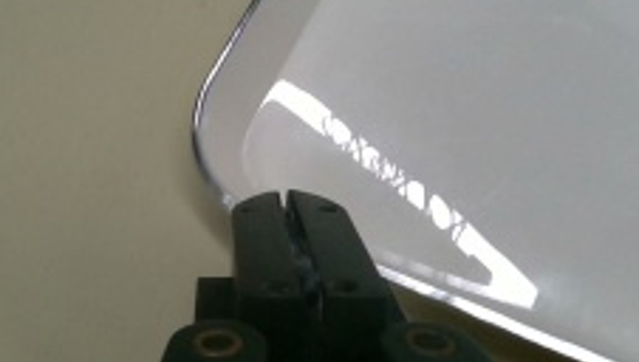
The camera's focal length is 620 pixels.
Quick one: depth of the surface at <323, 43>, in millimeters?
about 177 mm
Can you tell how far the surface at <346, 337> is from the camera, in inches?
about 3.0 in
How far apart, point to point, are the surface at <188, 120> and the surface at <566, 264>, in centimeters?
about 10.2 cm
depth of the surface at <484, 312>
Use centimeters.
about 13.9 cm
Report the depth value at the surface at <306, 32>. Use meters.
about 0.179 m
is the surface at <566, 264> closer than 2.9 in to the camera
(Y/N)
N
